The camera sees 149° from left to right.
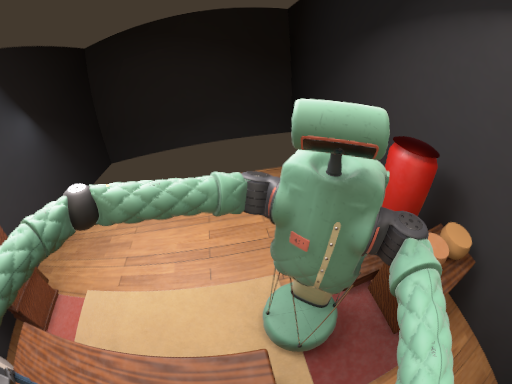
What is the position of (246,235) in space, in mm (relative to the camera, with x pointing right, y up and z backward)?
(-100, -460, -2034)

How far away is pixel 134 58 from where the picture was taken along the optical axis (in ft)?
10.111

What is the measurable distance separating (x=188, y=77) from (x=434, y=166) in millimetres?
4533

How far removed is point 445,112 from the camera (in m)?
0.994

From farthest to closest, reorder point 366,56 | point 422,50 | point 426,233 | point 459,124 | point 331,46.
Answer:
1. point 331,46
2. point 366,56
3. point 422,50
4. point 459,124
5. point 426,233

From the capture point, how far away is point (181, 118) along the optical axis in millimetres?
4157

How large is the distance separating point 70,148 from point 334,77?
501.3cm

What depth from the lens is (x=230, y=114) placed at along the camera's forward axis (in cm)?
436.2

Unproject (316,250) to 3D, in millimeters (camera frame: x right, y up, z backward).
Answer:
(172, -166, -521)

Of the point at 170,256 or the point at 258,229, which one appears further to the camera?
the point at 258,229

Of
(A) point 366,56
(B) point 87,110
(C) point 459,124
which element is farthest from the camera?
(B) point 87,110

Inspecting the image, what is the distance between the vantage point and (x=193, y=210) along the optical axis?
0.514 meters

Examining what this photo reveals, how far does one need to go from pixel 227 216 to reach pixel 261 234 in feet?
1.669

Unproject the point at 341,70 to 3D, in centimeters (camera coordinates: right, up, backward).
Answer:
(124.7, 177.2, -228.5)

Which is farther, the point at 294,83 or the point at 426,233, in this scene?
the point at 294,83

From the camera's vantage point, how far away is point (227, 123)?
175.93 inches

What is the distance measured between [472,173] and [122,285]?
3277 mm

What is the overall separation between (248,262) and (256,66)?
13.424 feet

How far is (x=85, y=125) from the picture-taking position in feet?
10.090

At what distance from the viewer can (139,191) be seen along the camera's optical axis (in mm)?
415

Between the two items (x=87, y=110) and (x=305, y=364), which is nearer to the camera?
(x=305, y=364)

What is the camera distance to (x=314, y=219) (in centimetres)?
49.3

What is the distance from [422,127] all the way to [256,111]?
3.748 m
